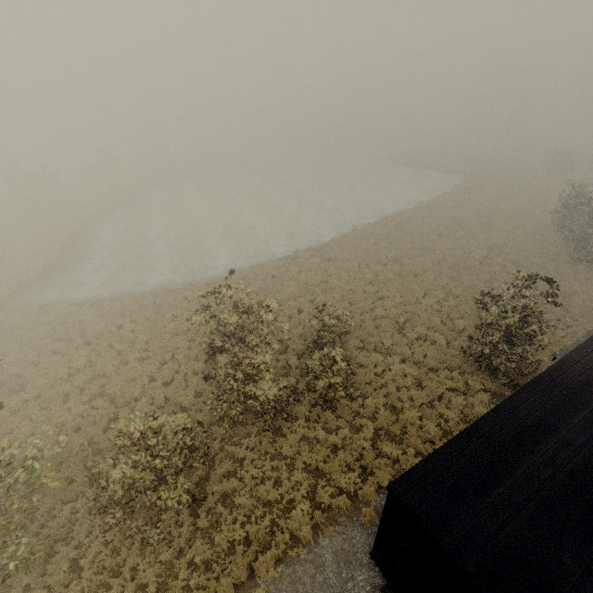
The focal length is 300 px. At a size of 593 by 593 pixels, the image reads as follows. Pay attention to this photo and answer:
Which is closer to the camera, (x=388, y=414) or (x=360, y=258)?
(x=388, y=414)

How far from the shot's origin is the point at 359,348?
15.4 metres

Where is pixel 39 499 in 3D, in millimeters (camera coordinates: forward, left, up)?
(9867, 8557, -6768)

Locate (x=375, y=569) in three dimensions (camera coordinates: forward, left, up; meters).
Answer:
(7.82, -2.09, -7.19)

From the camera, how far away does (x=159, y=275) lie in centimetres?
2338

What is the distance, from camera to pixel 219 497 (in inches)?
387

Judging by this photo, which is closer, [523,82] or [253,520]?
[253,520]

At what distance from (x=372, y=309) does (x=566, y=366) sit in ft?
37.1

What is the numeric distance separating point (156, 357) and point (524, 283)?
1698cm

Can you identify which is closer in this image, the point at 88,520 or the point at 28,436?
the point at 28,436

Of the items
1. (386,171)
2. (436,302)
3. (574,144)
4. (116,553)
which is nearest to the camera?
(116,553)

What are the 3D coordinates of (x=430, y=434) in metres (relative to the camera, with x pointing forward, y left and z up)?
(11.09, -5.01, -5.14)

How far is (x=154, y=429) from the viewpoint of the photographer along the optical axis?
28.9 feet

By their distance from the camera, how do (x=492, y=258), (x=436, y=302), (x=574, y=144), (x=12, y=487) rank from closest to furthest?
(x=12, y=487) → (x=436, y=302) → (x=492, y=258) → (x=574, y=144)

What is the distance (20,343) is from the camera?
55.5 feet

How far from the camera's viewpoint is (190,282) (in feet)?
72.3

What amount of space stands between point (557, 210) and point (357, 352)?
21857 millimetres
